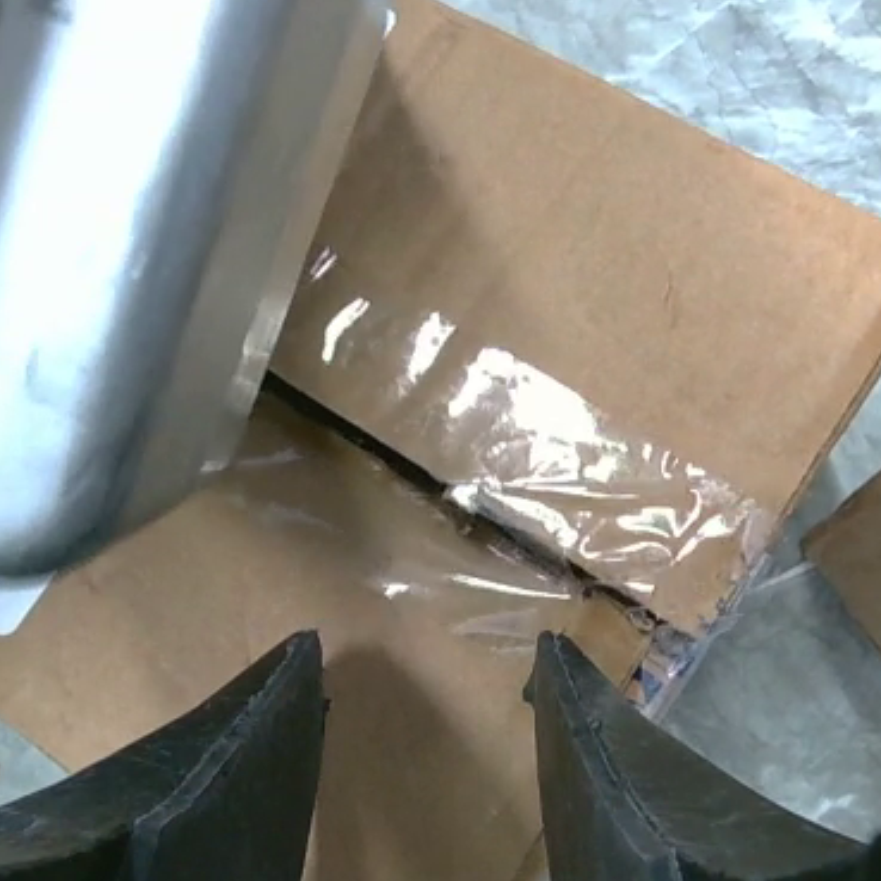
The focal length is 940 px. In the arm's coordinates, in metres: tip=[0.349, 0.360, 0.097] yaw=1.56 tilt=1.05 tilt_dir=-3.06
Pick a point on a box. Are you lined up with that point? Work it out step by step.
Box: at (586, 337)
Spot straight below the gripper: (428, 658)
Offset right in the picture: about 0.026 m
Offset up in the picture: about 0.051 m
Picture right, in the arm's axes = (cos(yaw), sin(yaw)) = (cos(1.56), sin(1.56)) = (0.011, 1.000)
Picture up, in the arm's axes = (-sin(yaw), cos(yaw)) = (-1.000, 0.011)
Move = offset right * picture right + offset up * picture up = 0.026 * (0.011, 1.000) + 0.051 * (-1.000, 0.011) = (-0.051, 0.027) m
New position = tip + move = (0.349, 0.360) + (-0.051, 0.027) = (0.298, 0.387) m
Length of the move = sqrt((-0.051)^2 + 0.027^2) = 0.058 m
Lined up (within 0.02 m)? 0.058 >= 0.02, so no
